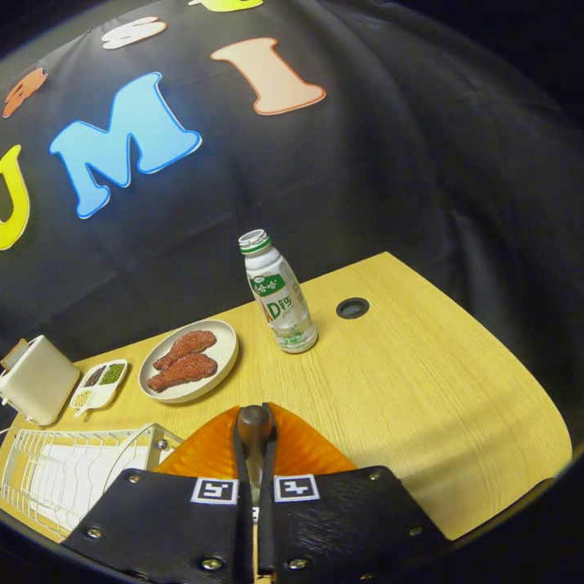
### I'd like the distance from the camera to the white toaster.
Approximately 16.6 inches.

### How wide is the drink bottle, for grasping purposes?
Approximately 2.2 inches.

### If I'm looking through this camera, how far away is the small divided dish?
Approximately 19.3 inches.

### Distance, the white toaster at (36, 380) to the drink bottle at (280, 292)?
Approximately 22.9 inches.

